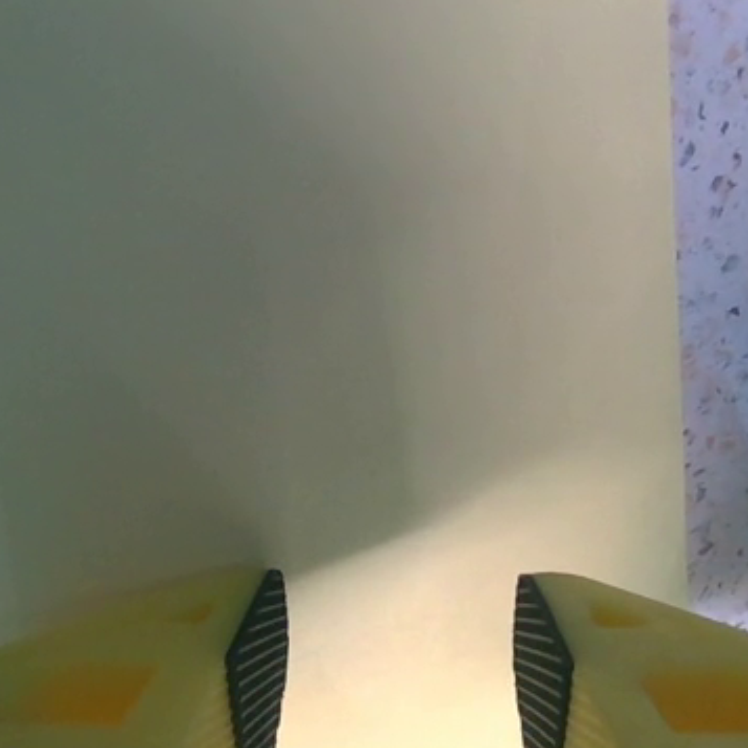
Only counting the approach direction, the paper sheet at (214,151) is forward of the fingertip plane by 1.4 cm.
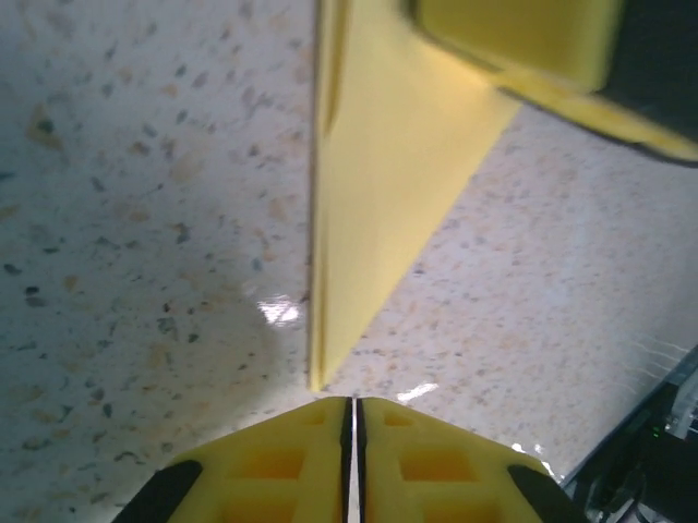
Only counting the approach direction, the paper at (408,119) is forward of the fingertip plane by 4.1 cm.
